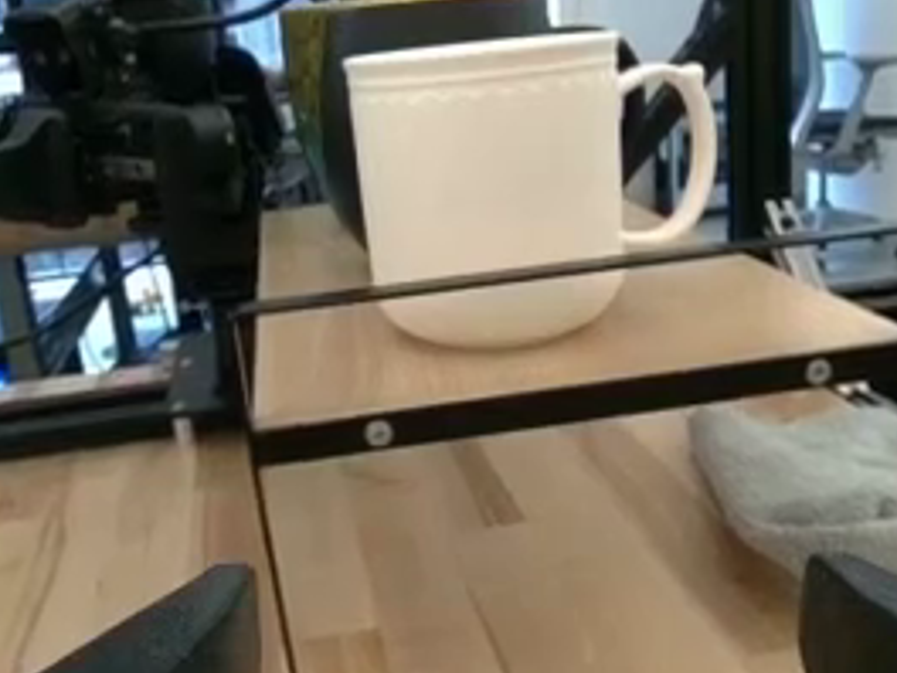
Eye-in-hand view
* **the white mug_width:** 2.6 inches
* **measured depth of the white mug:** 13.0 inches
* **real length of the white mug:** 4.9 inches
